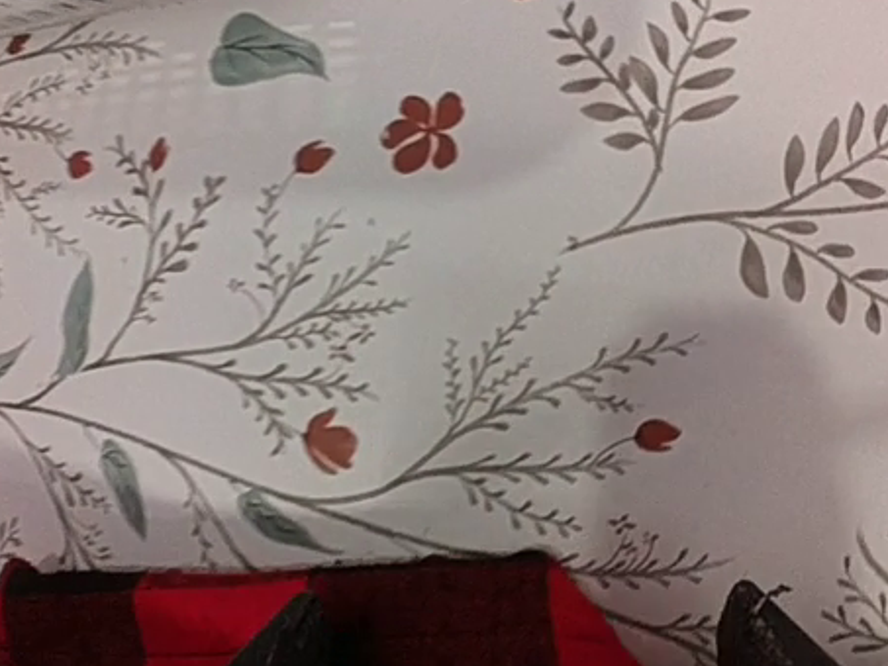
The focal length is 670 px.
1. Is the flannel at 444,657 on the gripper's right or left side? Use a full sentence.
With respect to the fingers, the flannel at 444,657 is located on the left.
